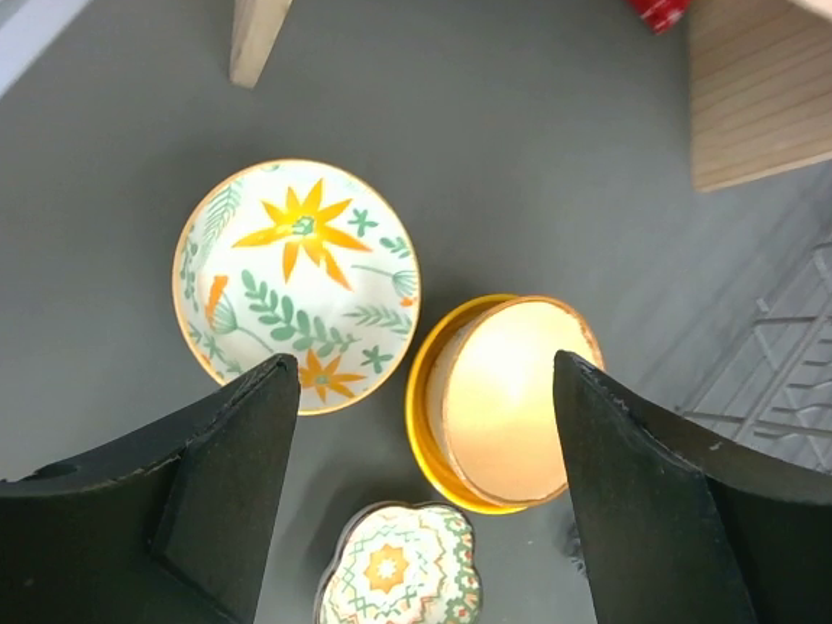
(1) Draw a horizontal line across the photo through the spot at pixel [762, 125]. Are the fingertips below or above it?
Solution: below
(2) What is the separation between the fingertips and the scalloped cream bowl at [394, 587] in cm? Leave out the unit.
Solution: 24.2
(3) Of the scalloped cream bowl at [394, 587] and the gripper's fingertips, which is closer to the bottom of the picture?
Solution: the scalloped cream bowl at [394, 587]
